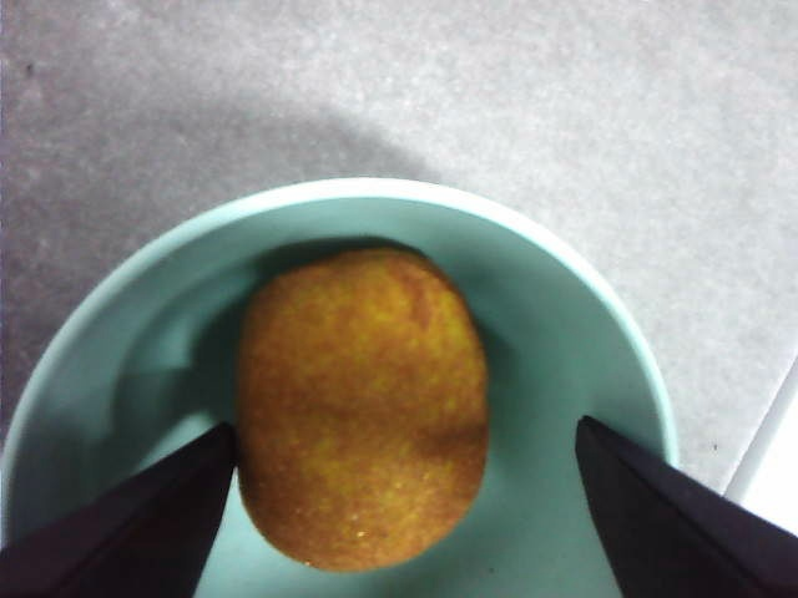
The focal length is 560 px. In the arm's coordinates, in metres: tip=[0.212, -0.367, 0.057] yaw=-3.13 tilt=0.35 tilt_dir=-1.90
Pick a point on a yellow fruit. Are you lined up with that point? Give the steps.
Yellow fruit: pixel (364, 373)
Where the gripper would land: (412, 435)
Gap right in the image ≈ -0.011 m
Gap up in the image ≈ 0.016 m
Image right, in the arm's axes = (cos(yaw), sin(yaw)) = (cos(-3.13), sin(-3.13)) = (-1.000, -0.012)
Image up, in the arm's axes = (-sin(yaw), cos(yaw)) = (0.012, -1.000)
Move = gap right × image right + gap up × image up = -0.011 × (-1.000, -0.012) + 0.016 × (0.012, -1.000) = (0.011, -0.016) m
Goal = tip + move = (0.212, -0.367) + (0.011, -0.016) = (0.223, -0.383) m
Length of the move = √(0.011² + (-0.016)²) = 0.019 m
Lined up (within 0.02 m)? 0.019 < 0.02, so yes
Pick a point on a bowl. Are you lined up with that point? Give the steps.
Bowl: pixel (134, 376)
Where the gripper would land: (412, 435)
Gap right in the image ≈ -0.057 m
Gap up in the image ≈ 0.015 m
Image right, in the arm's axes = (cos(yaw), sin(yaw)) = (cos(-3.13), sin(-3.13)) = (-1.000, -0.012)
Image up, in the arm's axes = (-sin(yaw), cos(yaw)) = (0.012, -1.000)
Move = gap right × image right + gap up × image up = -0.057 × (-1.000, -0.012) + 0.015 × (0.012, -1.000) = (0.057, -0.014) m
Goal = tip + move = (0.212, -0.367) + (0.057, -0.014) = (0.269, -0.381) m
Length of the move = √(0.057² + (-0.014)²) = 0.059 m
Lined up (within 0.02 m)? 0.059 ≥ 0.02, so no
